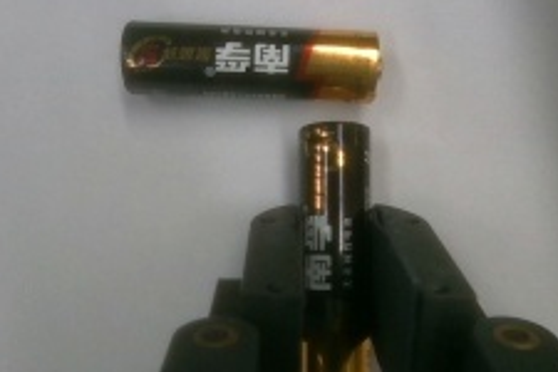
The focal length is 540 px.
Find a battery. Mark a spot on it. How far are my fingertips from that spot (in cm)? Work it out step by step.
Where the fingertips would meet: at (326, 244), depth ≈ 11.2 cm
Battery: at (231, 60), depth ≈ 10.0 cm
Forward = object depth - fingertip depth = 10.0 - 11.2 = -1.2 cm
Right of the fingertips ≈ -1.8 cm
Down from the fingertips ≈ -3.5 cm
Total distance = √(forward² + right² + down²) = √((-1.2)² + (-1.8)² + (-3.5)²) = 4.1 cm
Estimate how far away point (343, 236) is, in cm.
8.5
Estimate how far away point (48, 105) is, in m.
0.112
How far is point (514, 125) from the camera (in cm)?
11.2
